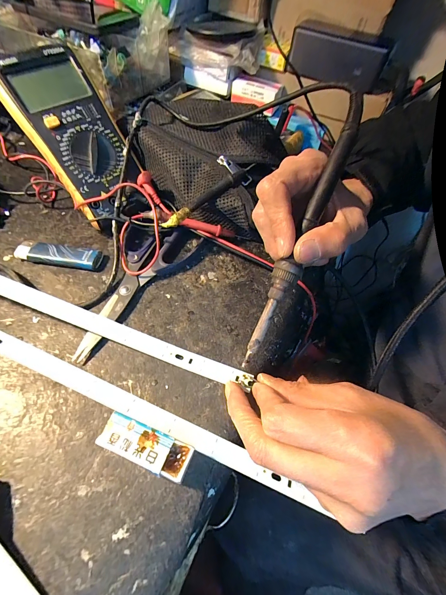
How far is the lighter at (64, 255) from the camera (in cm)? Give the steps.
Opposite edges: (15, 249), (102, 262)
Physical size ≈ 9.0 cm
Size in pixels = √((102 - 15)² + (262 - 249)²) = 88 px
Focal length ≈ 270 px
Distance = focal length × physical size / size in pixels = 270 × 9.0 / 88 = 27.6 cm
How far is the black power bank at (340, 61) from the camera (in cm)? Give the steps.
Opposite edges: (291, 41), (385, 65)
Physical size ≈ 13.1 cm
Size in pixels = √((385 - 291)² + (65 - 41)²) = 97 px
Distance = focal length × physical size / size in pixels = 270 × 13.1 / 97 = 36.5 cm
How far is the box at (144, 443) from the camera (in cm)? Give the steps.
Opposite edges: (104, 426), (187, 467)
Physical size ≈ 6.2 cm
Size in pixels = √((187 - 104)² + (467 - 426)²) = 93 px
Distance = focal length × physical size / size in pixels = 270 × 6.2 / 93 = 18.0 cm
